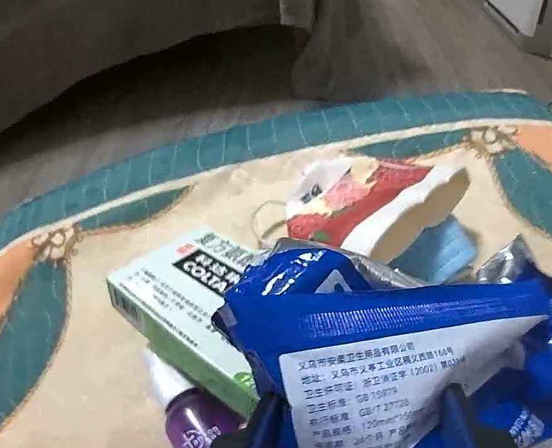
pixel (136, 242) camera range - 0.25 m
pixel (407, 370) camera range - 0.10 m
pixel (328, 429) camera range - 0.09 m
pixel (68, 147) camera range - 0.79 m
